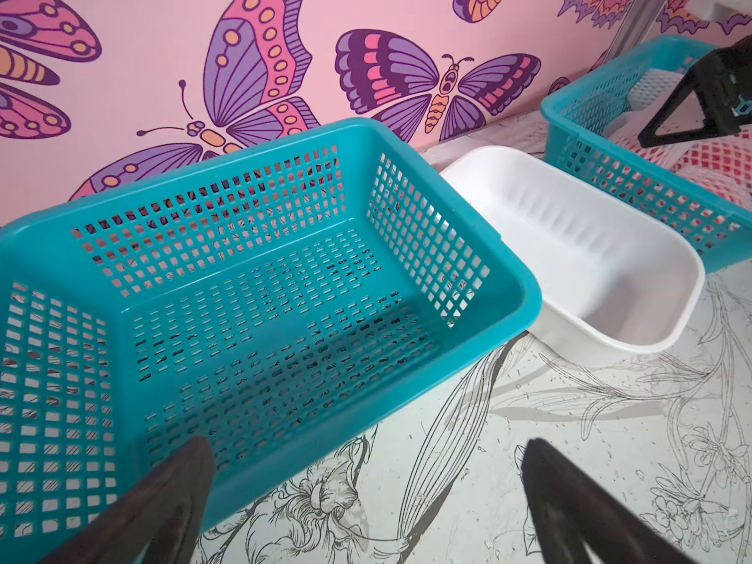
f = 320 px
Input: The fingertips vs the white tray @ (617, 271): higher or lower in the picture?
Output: In the picture, the fingertips appear lower than the white tray @ (617, 271).
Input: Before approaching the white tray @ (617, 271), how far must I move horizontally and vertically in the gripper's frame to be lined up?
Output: The in-plane displacement from the gripper axis to the white tray @ (617, 271) amounts to 28 centimetres to the right and 6 centimetres down.
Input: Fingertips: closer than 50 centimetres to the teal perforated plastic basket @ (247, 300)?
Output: Yes
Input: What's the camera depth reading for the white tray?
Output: Maybe 35 centimetres.
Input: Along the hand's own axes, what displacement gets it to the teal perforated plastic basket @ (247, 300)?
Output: The gripper should go 13 centimetres to the left, 8 centimetres down and 22 centimetres forward.
